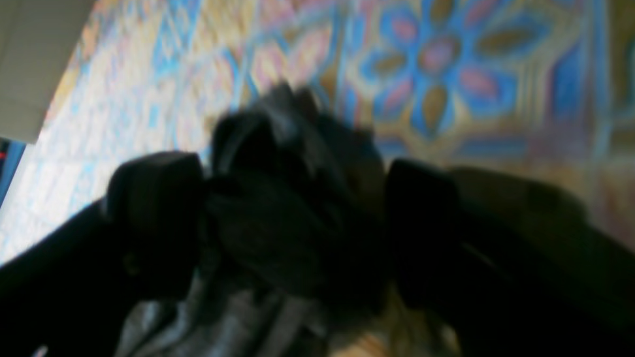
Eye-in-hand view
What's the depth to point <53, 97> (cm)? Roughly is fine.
Approx. 63 cm.

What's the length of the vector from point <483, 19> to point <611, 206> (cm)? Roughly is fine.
Approx. 8 cm.

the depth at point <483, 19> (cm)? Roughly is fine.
Approx. 14 cm.

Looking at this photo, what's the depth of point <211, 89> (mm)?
Approx. 250 mm.

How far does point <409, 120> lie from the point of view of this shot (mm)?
Approx. 143 mm.

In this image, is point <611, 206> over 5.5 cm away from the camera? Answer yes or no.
Yes.

